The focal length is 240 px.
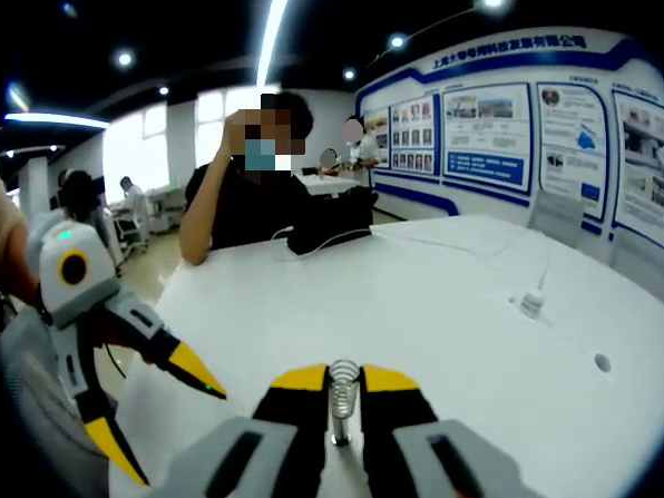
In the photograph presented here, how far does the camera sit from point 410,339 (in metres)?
0.262

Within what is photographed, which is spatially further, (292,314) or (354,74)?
(354,74)

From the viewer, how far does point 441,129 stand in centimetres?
231.3

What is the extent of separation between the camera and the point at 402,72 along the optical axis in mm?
2643

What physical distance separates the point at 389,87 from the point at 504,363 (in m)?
4.027

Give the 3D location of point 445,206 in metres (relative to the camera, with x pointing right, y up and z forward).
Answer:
(1.376, 0.529, 2.603)

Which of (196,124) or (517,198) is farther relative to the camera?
(196,124)

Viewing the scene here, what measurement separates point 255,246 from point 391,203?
345.9 centimetres

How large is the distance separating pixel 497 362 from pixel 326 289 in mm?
282

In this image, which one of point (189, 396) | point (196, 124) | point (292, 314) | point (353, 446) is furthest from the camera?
point (196, 124)

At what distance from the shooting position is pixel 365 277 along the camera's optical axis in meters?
0.416

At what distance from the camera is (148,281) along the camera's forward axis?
210.9cm

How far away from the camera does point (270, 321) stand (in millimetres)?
309

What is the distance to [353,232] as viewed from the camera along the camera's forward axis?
1.957 ft

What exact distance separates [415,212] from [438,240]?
2818 mm

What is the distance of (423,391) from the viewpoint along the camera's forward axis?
0.188 m

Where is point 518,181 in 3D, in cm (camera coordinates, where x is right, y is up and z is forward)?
(165.3, 63.0, 154.1)

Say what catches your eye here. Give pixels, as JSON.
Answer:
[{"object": "wire spring", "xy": [342, 386]}]
